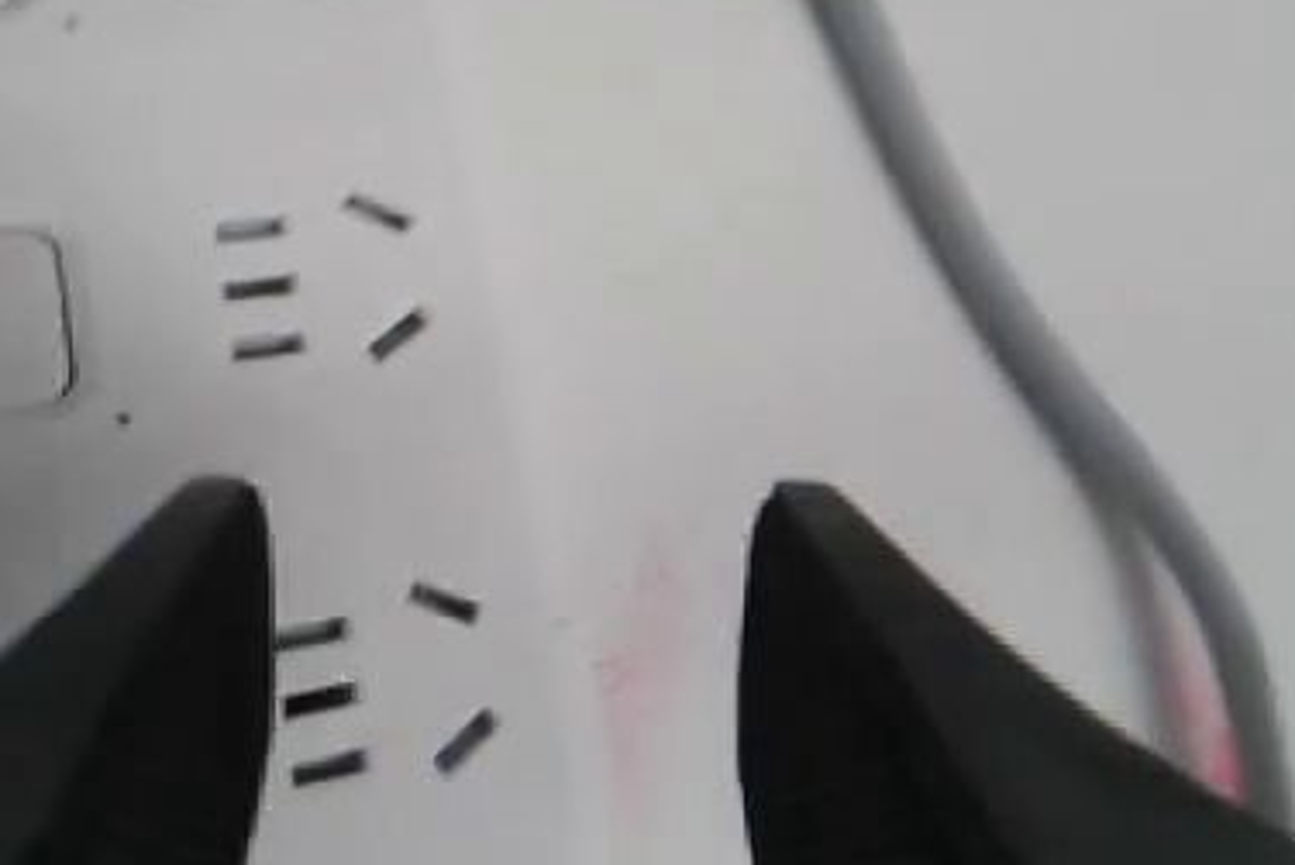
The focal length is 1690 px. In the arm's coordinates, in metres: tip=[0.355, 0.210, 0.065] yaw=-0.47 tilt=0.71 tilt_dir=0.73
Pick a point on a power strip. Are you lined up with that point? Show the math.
Power strip: pixel (187, 80)
Where the gripper would land if lowered vertically: (317, 700)
Error right in the image ~ -0.018 m
Error up in the image ~ 0.064 m
Image right, in the arm's axes = (cos(yaw), sin(yaw)) = (cos(-0.47), sin(-0.47)) = (0.892, -0.453)
Image up, in the arm's axes = (-sin(yaw), cos(yaw)) = (0.453, 0.892)
Move = error right * image right + error up * image up = -0.018 * (0.892, -0.453) + 0.064 * (0.453, 0.892) = (0.013, 0.065) m
New position = tip + move = (0.355, 0.210) + (0.013, 0.065) = (0.368, 0.275) m
Distance to move = sqrt(0.013**2 + 0.065**2) = 0.066 m
Lined up (within 0.02 m)? 0.066 >= 0.02, so no
